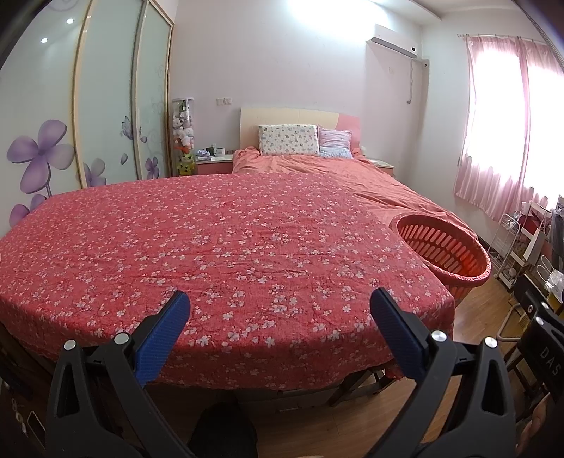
- which farther the red floral cloth at <219, 247> vs the spot at <402, 138>: the spot at <402, 138>
- nearer to lens (the spot at <176, 209> / the spot at <162, 107>): the spot at <176, 209>
- the spot at <354, 263> camera depth: 30.1 cm
- lens-to-spot at <102, 173> distance: 102.9 cm
- estimated depth of the spot at <132, 195>: 50.0 cm
- the spot at <372, 118> depth from viewpoint: 250.1 cm
- straight-line distance the red floral cloth at <219, 247> to the spot at <102, 173>: 134.8 cm
